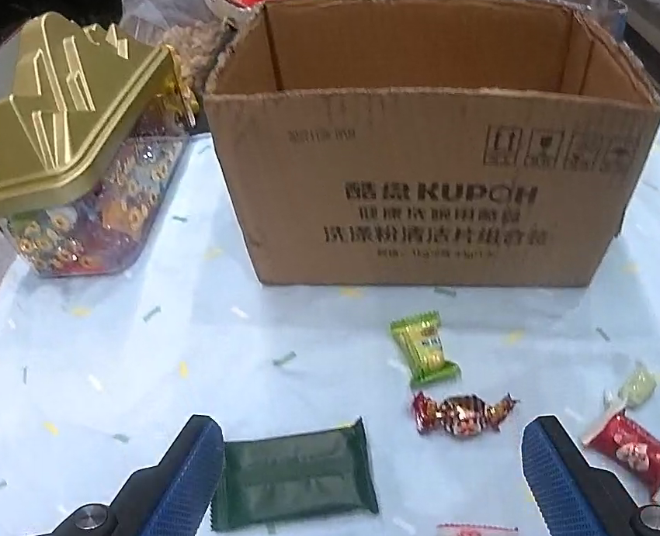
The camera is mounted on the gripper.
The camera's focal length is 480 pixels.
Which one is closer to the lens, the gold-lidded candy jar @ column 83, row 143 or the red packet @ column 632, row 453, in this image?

the red packet

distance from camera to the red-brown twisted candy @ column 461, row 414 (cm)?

24 centimeters

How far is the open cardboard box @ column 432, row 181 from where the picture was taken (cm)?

24 centimeters

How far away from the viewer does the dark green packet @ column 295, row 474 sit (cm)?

23 centimeters

